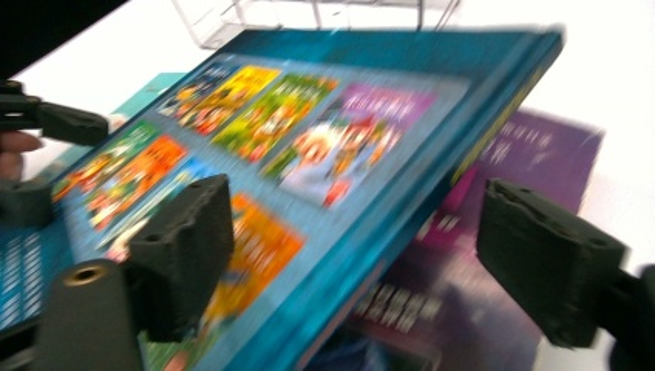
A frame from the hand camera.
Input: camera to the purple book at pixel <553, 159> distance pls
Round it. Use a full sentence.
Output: The purple book at pixel <553, 159> appears at a camera distance of 0.14 m.
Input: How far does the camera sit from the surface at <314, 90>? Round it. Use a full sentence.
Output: The surface at <314, 90> is at a depth of 0.15 m.
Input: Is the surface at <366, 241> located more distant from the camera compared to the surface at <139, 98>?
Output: nope
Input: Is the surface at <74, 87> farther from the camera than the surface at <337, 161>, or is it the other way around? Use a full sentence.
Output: Seen from the camera, of the surface at <74, 87> and the surface at <337, 161> the further one is the surface at <74, 87>.
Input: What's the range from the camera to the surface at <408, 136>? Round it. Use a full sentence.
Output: The range from the camera to the surface at <408, 136> is 0.11 m.
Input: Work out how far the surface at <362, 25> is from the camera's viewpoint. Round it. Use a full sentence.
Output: The camera is separated from the surface at <362, 25> by 0.31 m.
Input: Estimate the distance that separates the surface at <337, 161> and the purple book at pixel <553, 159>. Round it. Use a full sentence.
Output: The real-world distance between the surface at <337, 161> and the purple book at pixel <553, 159> is approximately 0.10 m.
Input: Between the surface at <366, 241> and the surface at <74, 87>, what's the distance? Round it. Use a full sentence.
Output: Measured point to point, the surface at <366, 241> and the surface at <74, 87> are 0.41 m apart.
